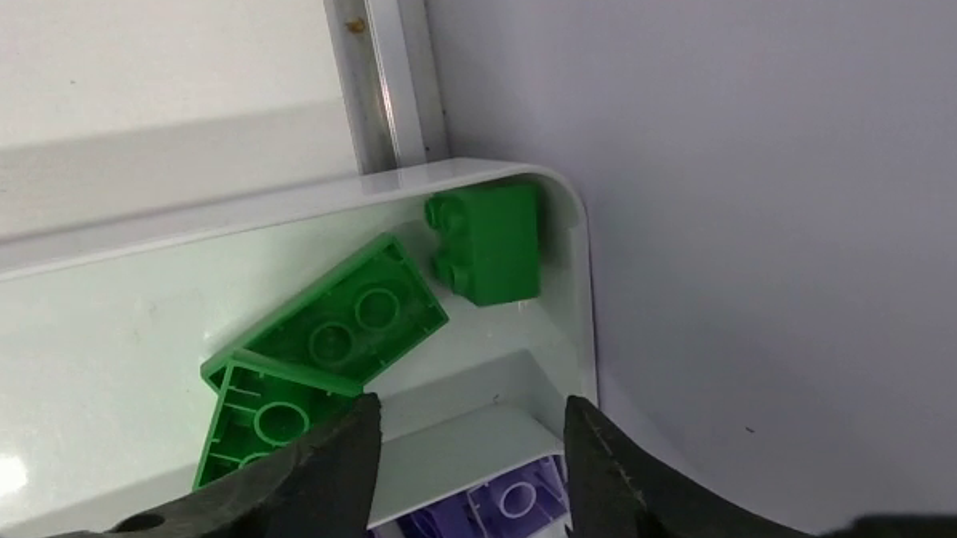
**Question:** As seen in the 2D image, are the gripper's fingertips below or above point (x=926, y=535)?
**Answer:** above

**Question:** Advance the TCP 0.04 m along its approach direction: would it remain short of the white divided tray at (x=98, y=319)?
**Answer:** no

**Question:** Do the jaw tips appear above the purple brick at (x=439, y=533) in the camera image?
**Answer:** yes

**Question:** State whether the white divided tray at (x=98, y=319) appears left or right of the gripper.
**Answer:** left

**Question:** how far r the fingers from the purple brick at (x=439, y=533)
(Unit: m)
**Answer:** 0.058

